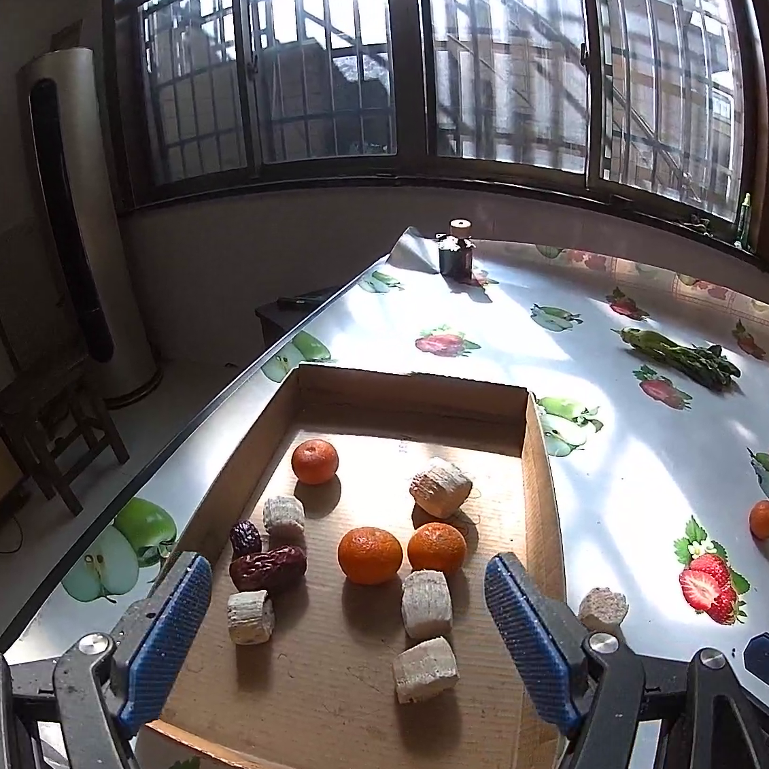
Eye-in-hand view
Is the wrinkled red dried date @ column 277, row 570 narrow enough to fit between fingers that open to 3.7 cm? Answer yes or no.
Yes.
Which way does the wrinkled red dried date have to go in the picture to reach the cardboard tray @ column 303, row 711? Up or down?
down
